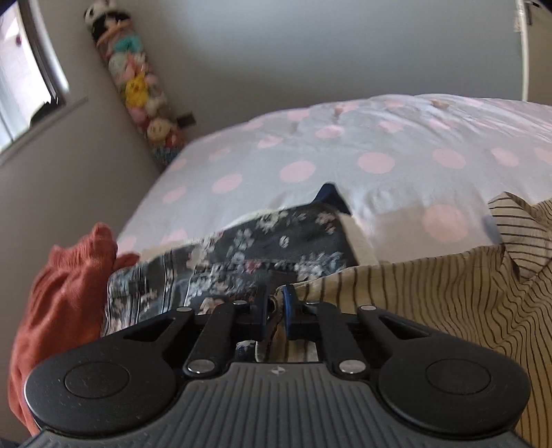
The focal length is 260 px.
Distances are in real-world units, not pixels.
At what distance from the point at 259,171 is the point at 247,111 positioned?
44.84 inches

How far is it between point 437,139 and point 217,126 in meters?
1.43

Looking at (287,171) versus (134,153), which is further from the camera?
(134,153)

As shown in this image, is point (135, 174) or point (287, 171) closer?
point (287, 171)

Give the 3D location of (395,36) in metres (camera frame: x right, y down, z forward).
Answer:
(0.638, -1.051, 0.989)

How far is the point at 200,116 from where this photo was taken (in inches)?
59.81

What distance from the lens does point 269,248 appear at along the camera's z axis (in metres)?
0.19

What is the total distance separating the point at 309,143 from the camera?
1.791 feet

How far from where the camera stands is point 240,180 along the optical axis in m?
0.51

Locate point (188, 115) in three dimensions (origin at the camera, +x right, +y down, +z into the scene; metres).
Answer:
(-0.603, -0.757, 1.517)

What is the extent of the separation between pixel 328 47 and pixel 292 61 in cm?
22.1

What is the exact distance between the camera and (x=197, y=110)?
1.49 meters

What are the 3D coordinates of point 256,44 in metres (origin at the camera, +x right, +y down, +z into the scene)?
(-0.127, -1.032, 1.158)

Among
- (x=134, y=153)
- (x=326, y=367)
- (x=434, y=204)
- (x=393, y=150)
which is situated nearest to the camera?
(x=326, y=367)

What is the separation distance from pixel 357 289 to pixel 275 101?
1472 millimetres

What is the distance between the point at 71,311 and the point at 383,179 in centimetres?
46.9

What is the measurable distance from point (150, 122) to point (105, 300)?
1.49 meters

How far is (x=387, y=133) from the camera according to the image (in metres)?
0.50

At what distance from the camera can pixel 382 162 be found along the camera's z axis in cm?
43.1

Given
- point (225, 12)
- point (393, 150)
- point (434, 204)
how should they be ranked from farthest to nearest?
point (225, 12) > point (393, 150) > point (434, 204)

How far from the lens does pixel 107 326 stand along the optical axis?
6.86 inches

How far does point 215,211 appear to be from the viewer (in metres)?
0.46
